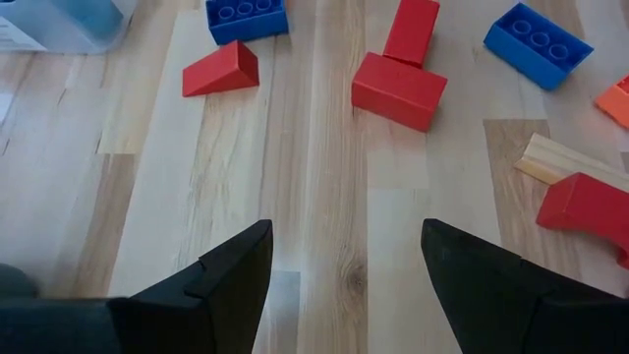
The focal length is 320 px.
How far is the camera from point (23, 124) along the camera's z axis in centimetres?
26.5

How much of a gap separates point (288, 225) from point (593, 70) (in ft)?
0.86

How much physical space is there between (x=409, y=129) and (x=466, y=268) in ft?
0.57

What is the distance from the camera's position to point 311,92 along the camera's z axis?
0.842 feet

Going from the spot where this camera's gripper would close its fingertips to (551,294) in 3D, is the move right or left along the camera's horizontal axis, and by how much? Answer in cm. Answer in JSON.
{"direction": "right", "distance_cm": 3.3}

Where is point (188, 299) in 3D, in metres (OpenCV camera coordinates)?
(-0.023, 0.022, 0.057)

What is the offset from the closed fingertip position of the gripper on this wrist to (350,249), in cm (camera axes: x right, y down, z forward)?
(1.2, 2.7, 10.3)

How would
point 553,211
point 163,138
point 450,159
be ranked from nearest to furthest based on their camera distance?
point 553,211 → point 450,159 → point 163,138

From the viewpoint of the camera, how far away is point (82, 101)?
0.884ft

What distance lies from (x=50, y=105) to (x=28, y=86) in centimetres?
3.5

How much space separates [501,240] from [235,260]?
0.20 m

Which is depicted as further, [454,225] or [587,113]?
[587,113]

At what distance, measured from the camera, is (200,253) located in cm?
21.9

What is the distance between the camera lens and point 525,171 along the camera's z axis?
22.0 cm

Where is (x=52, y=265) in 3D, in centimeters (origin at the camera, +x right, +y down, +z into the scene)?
(-18.7, 6.0, 22.3)

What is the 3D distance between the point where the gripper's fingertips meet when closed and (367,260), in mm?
108

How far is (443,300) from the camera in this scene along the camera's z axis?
9.2 cm

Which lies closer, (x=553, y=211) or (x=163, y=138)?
(x=553, y=211)

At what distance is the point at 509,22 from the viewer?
0.794ft

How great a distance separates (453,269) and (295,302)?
0.14 meters

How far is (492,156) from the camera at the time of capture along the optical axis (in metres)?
0.23

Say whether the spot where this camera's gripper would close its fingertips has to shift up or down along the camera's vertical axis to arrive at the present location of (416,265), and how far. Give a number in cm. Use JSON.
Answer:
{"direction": "down", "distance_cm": 3.6}

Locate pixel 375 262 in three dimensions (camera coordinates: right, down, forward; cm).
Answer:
(3.8, 5.4, 20.9)

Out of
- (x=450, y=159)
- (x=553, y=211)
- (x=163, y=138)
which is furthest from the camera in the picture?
(x=163, y=138)

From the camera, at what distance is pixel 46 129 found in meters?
0.26

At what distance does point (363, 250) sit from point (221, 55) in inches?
7.30

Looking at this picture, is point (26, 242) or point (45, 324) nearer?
point (45, 324)
